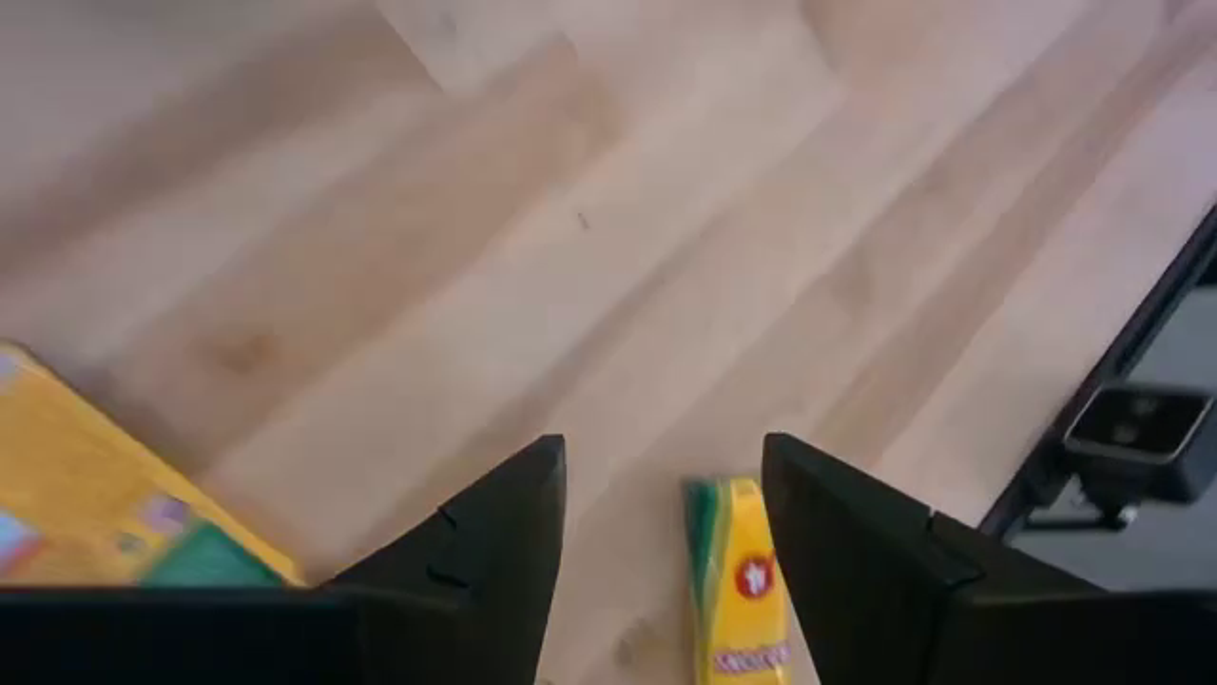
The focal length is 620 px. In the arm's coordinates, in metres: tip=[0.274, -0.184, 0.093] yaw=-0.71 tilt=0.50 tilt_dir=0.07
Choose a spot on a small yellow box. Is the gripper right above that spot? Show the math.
Small yellow box: pixel (733, 588)
Going straight down, the gripper lands at: (534, 404)
Error right in the image: about 0.062 m
Error up in the image: about -0.063 m
Image right, in the arm's axes = (cos(yaw), sin(yaw)) = (cos(-0.71), sin(-0.71)) = (0.758, -0.652)
Image up, in the arm's axes = (-sin(yaw), cos(yaw)) = (0.652, 0.758)
Move = error right * image right + error up * image up = 0.062 * (0.758, -0.652) + (-0.063) * (0.652, 0.758) = (0.006, -0.088) m
Target = tip + move = (0.274, -0.184) + (0.006, -0.088) = (0.280, -0.272) m
Distance to move = sqrt(0.006^2 + (-0.088)^2) = 0.088 m
Lined up (within 0.02 m)? 0.088 >= 0.02, so no
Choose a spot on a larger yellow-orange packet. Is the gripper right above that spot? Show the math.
Larger yellow-orange packet: pixel (86, 505)
Going straight down, the gripper lands at: (534, 404)
Error right in the image: about -0.121 m
Error up in the image: about -0.021 m
Image right, in the arm's axes = (cos(yaw), sin(yaw)) = (cos(-0.71), sin(-0.71)) = (0.758, -0.652)
Image up, in the arm's axes = (-sin(yaw), cos(yaw)) = (0.652, 0.758)
Move = error right * image right + error up * image up = -0.121 * (0.758, -0.652) + (-0.021) * (0.652, 0.758) = (-0.105, 0.063) m
Target = tip + move = (0.274, -0.184) + (-0.105, 0.063) = (0.169, -0.121) m
Distance to move = sqrt((-0.105)^2 + 0.063^2) = 0.122 m
Lined up (within 0.02 m)? 0.122 >= 0.02, so no
